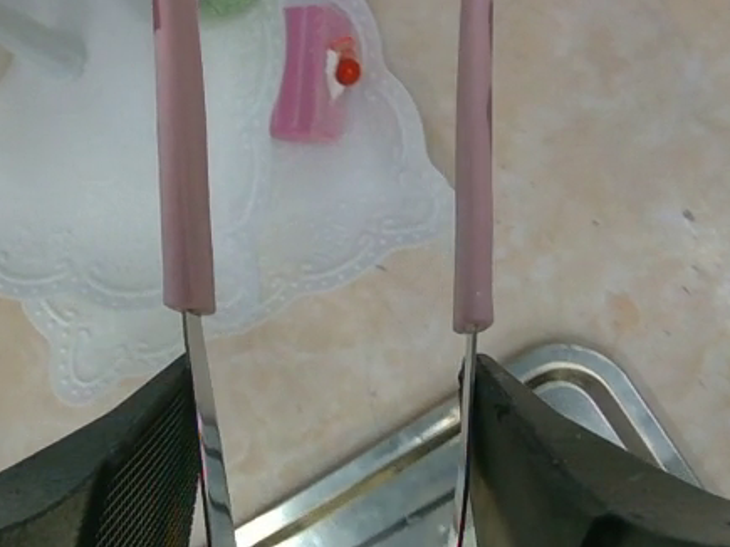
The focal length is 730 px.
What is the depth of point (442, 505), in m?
0.380
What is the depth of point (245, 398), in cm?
40.7
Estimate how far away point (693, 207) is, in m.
0.358
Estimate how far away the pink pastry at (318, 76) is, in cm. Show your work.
Physical span ≈ 6.8 cm
Edge pixels: (310, 142), (328, 5)
Span in the image = √((328 − 310)² + (142 − 5)²) = 138 px
Distance from the camera = focal length × physical span ÷ span in the image = 730 × 6.8 ÷ 138 = 36.0 cm
